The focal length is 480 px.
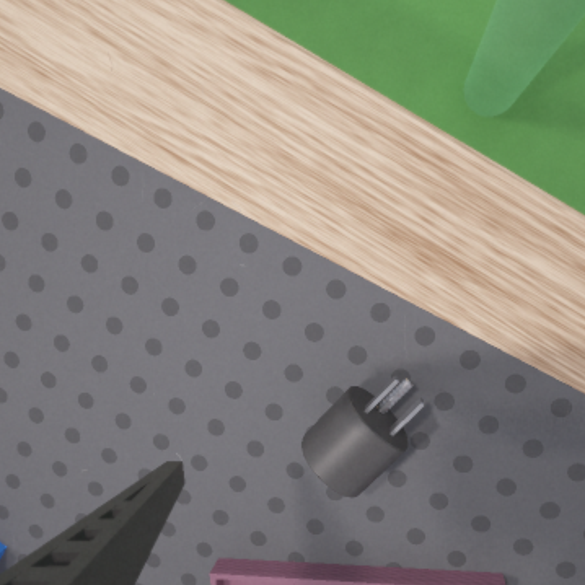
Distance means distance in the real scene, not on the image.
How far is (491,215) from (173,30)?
0.142 meters

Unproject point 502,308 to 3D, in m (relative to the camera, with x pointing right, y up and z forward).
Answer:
(0.083, -0.006, 0.182)

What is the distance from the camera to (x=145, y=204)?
0.211m

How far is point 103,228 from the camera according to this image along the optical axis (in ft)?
0.711

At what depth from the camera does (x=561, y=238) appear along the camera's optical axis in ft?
0.573

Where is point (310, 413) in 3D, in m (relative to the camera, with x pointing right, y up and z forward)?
(0.008, -0.053, 0.205)

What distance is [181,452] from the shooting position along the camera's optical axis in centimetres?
22.2

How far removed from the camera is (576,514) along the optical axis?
183 millimetres

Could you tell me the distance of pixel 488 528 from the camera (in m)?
0.193

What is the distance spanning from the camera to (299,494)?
0.211 m

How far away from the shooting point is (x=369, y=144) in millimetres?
187

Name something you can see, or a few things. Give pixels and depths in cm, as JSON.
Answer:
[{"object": "charger", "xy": [359, 437], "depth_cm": 16.6}]

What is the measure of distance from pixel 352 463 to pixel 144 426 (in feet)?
0.352
